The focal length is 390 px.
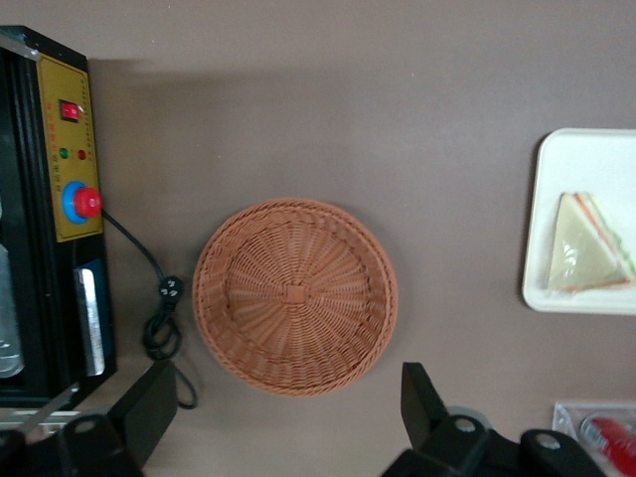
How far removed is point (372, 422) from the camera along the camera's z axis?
0.634 meters

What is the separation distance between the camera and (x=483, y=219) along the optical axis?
57.0 centimetres

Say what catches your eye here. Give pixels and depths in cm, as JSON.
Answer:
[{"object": "sandwich", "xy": [589, 259], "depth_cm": 57.0}]

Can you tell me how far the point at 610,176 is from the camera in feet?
1.802

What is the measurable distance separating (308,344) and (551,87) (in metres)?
0.511

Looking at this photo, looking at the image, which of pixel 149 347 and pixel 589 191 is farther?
pixel 149 347

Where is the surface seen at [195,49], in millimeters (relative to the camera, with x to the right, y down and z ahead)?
(-180, -280, 551)

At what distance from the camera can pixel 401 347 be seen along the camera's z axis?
609mm

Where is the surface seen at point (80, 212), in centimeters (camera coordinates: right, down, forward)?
(-32.0, -4.2, 51.1)

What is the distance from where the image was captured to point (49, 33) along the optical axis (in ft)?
1.825

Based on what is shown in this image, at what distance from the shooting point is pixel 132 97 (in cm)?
56.5

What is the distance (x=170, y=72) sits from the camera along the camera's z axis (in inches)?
21.93

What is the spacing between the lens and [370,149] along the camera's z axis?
562 mm

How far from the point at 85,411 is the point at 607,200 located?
88.5cm

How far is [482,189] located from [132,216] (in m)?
0.530

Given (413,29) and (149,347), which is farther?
(149,347)

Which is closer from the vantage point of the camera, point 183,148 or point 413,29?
point 413,29

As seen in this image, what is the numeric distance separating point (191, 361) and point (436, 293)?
1.343 ft
